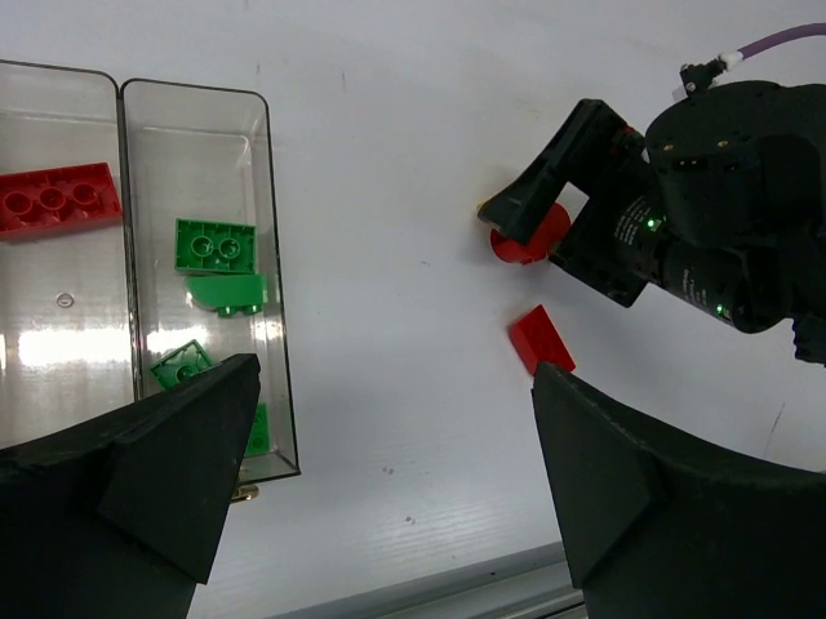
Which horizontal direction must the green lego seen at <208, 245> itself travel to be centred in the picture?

right

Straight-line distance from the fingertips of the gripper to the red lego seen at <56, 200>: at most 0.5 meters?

yes

